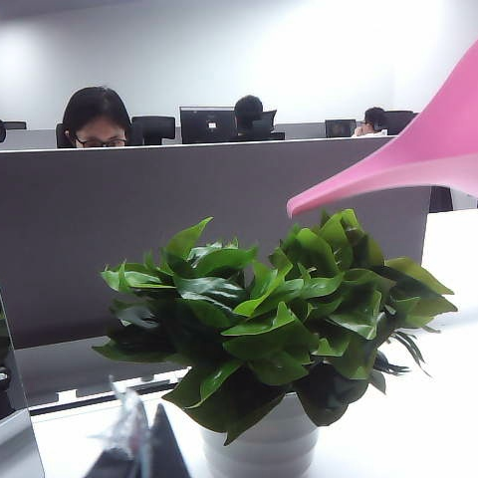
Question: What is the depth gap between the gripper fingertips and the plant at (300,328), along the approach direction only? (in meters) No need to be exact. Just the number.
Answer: 0.18

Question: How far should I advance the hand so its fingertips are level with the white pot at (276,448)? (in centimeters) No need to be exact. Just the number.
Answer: 23

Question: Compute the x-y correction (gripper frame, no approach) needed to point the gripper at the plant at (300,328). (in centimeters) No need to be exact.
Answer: right: 8, down: 12

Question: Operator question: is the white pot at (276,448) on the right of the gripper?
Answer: yes

